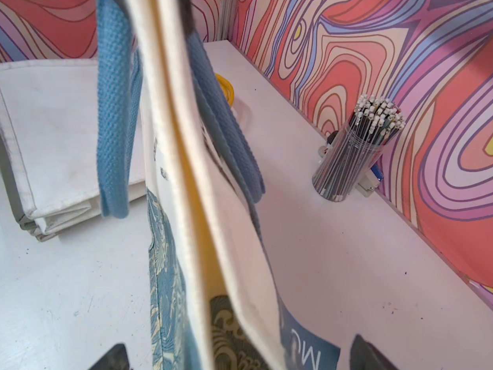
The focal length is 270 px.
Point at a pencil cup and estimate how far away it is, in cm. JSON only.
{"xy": [351, 154], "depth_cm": 47.2}
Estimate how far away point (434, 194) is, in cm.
54.1
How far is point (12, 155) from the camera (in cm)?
39.1
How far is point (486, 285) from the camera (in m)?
0.519
